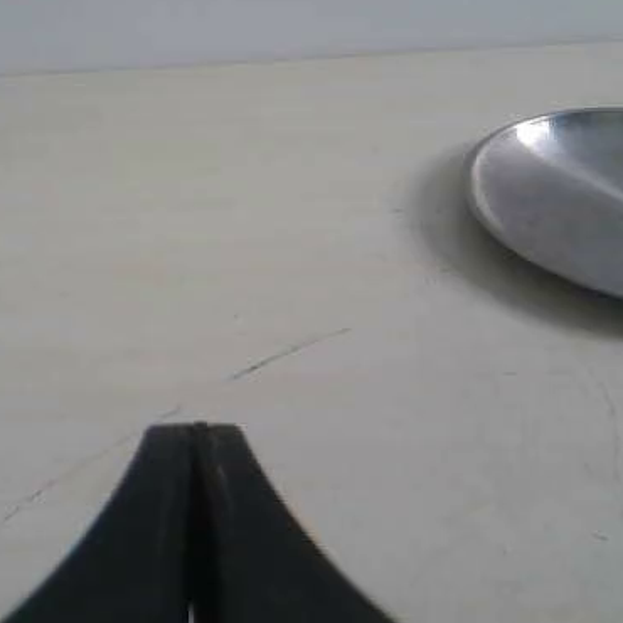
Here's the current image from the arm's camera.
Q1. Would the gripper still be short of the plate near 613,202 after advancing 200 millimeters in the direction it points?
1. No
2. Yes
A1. 2. Yes

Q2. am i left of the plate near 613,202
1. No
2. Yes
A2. 2. Yes

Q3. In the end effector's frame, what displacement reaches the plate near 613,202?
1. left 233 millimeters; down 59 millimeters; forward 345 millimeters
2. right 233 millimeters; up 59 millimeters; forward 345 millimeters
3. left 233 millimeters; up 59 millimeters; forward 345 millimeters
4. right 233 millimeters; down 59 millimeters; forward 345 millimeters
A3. 4. right 233 millimeters; down 59 millimeters; forward 345 millimeters

